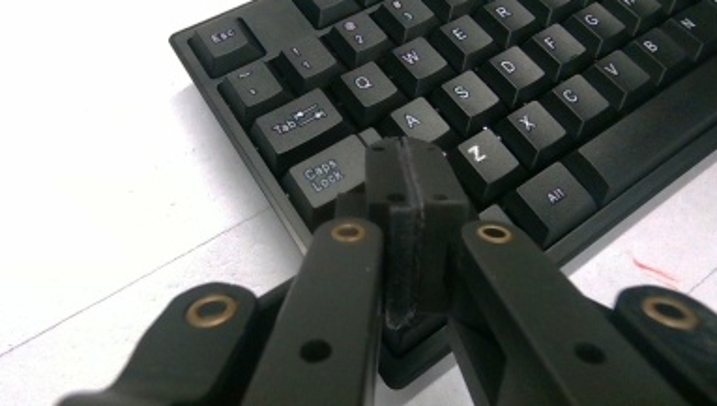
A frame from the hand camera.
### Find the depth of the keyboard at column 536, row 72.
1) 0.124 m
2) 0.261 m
1) 0.124 m

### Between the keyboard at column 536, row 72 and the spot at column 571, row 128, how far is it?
0.021 m.

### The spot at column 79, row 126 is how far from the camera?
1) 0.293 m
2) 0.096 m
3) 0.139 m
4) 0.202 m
3) 0.139 m

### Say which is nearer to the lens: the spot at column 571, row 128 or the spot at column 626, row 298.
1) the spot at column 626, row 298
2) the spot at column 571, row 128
1) the spot at column 626, row 298

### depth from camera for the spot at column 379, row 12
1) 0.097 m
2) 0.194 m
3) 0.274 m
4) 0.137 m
4) 0.137 m

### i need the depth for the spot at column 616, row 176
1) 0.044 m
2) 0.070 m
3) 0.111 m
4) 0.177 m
3) 0.111 m

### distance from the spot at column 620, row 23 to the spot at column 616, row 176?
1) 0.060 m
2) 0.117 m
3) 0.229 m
1) 0.060 m

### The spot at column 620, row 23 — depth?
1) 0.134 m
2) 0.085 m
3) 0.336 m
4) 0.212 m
1) 0.134 m

